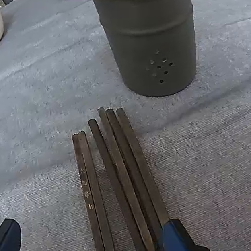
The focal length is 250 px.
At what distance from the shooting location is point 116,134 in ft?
0.64

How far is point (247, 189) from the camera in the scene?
0.15 metres

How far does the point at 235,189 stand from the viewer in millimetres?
157

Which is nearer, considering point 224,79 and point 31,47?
point 224,79

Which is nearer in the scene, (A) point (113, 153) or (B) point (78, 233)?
(B) point (78, 233)

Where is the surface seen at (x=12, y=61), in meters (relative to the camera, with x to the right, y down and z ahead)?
(-0.163, -0.099, 0.331)

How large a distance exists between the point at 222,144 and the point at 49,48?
0.26 m

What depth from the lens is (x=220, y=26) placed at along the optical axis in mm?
271

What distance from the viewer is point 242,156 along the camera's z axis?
0.559ft

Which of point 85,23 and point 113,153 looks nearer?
point 113,153

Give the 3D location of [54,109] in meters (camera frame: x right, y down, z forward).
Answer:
(-0.072, -0.017, 0.243)

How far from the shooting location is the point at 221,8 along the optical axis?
296 mm

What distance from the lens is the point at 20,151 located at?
8.66 inches

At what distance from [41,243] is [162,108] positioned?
148mm

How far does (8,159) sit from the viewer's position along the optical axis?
218 millimetres

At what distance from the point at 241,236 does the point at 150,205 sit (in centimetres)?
6.6

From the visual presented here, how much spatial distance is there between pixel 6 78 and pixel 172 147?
24.7cm
